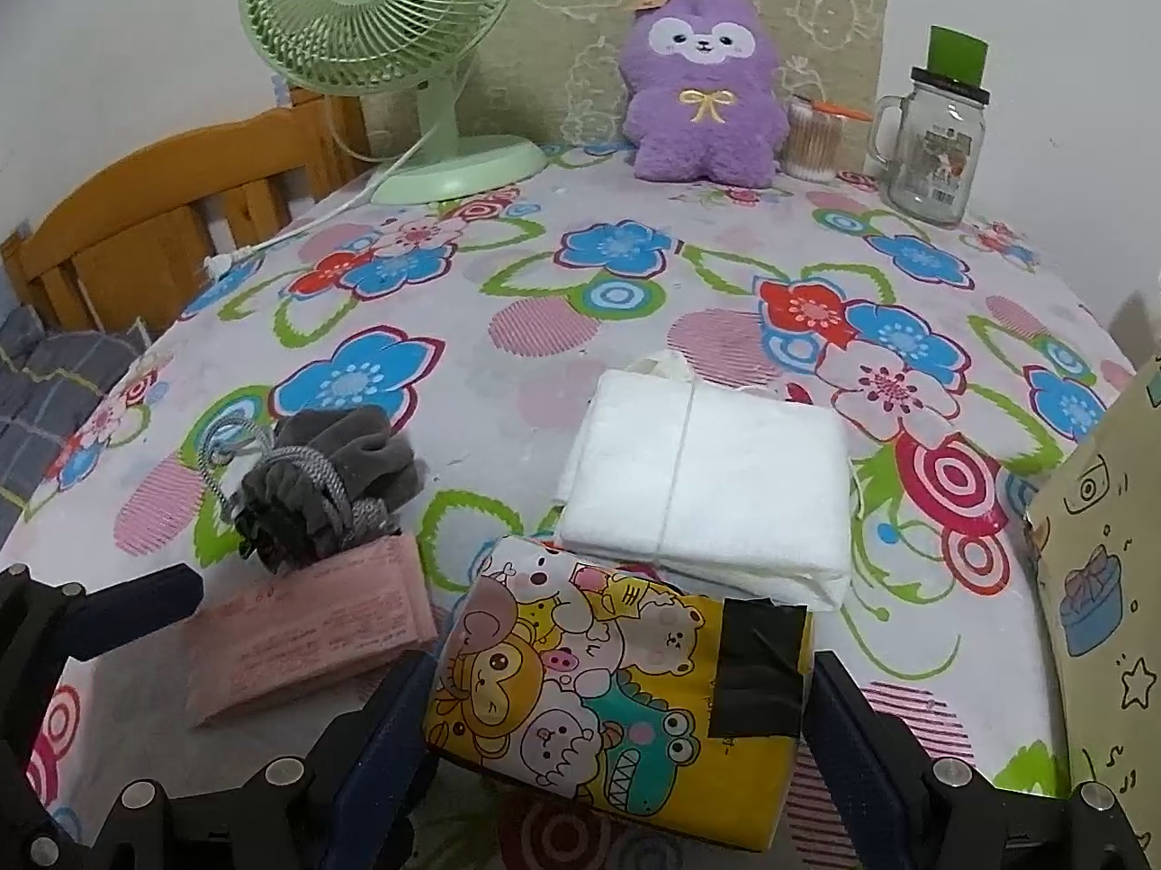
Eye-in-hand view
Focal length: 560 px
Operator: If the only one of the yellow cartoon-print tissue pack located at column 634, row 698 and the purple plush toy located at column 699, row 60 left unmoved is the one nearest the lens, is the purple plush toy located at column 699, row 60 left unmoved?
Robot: no
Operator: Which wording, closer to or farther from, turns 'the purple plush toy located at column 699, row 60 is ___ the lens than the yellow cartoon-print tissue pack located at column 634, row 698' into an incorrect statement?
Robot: closer to
